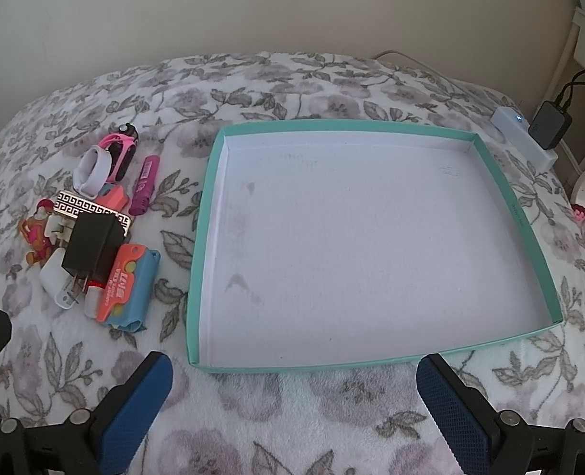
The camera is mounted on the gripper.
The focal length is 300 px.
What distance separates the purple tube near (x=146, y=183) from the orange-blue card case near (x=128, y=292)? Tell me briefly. Roughly 5.0 inches.
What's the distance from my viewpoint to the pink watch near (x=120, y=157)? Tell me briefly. It's 10.8 inches away.
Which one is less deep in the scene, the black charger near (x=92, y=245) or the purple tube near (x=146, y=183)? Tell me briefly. the black charger
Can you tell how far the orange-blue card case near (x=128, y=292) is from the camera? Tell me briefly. 7.7 inches or so.
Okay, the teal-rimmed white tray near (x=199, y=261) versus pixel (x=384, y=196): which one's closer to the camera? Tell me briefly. That would be the teal-rimmed white tray near (x=199, y=261).
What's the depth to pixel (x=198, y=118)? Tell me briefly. Maybe 13.7 inches.
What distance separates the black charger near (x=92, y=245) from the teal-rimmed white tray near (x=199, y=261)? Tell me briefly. Estimated: 3.6 inches.
